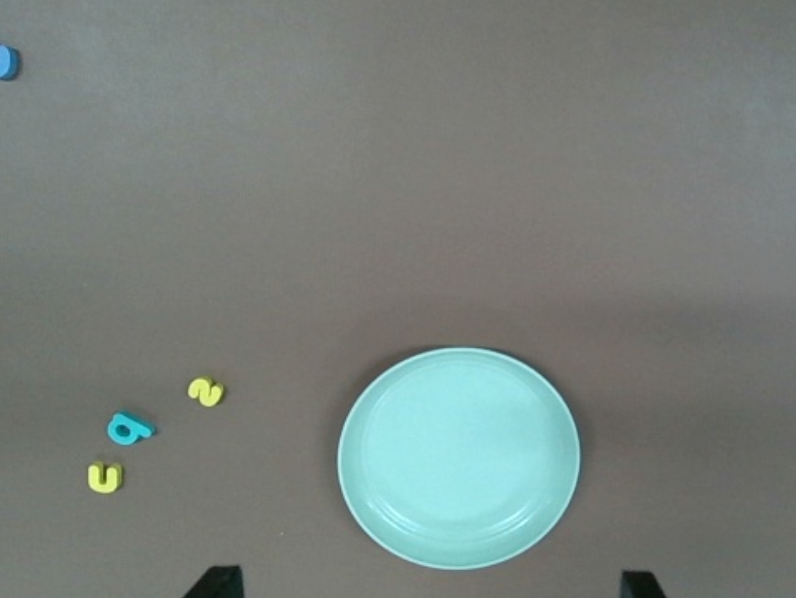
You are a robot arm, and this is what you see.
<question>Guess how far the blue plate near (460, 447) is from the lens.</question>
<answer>54.5 cm.</answer>
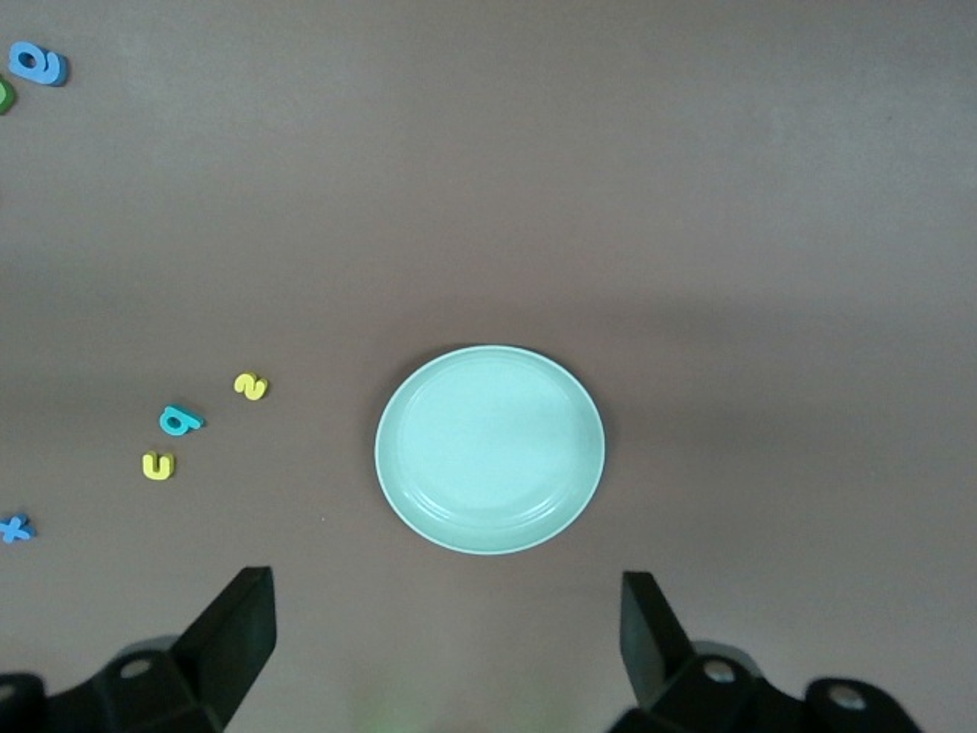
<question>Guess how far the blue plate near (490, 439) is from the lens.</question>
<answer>52.7 cm.</answer>
